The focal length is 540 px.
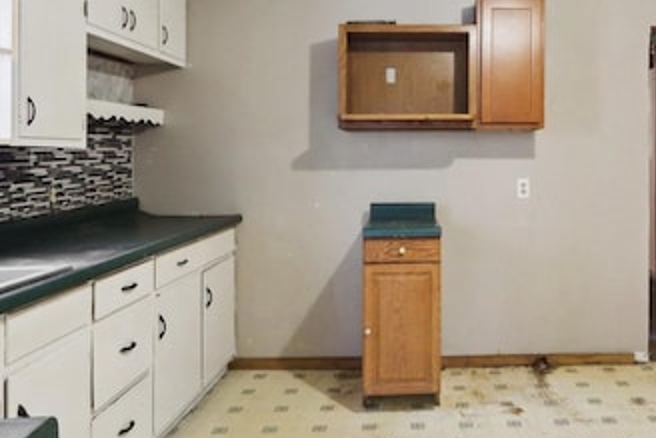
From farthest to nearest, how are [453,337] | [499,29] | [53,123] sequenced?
[453,337], [499,29], [53,123]

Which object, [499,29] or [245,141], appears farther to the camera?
[245,141]

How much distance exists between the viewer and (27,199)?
2749mm

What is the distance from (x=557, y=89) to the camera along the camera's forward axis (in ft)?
9.67

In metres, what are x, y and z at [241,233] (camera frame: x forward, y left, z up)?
(3.41, 0.47, -0.06)

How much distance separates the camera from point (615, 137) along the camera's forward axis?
2.90m

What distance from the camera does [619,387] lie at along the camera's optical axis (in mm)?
2757

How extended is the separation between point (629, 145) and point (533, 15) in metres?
0.99

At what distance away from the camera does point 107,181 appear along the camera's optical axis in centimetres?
329

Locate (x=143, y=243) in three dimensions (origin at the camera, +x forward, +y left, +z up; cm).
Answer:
(244, 71, -8)

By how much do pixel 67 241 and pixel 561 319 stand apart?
8.36 feet

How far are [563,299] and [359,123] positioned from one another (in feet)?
5.24

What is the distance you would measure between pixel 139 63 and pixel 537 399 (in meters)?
2.86

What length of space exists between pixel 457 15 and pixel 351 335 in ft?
6.57

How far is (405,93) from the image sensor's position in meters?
3.09

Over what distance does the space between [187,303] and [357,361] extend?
1.08 m

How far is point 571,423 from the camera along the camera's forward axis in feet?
8.06

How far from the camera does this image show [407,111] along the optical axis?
10.1 ft

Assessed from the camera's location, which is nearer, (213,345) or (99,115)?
(99,115)

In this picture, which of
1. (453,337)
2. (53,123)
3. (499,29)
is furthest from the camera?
(453,337)

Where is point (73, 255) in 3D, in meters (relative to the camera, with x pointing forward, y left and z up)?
(2.24, 0.88, -0.11)

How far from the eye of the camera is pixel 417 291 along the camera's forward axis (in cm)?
269
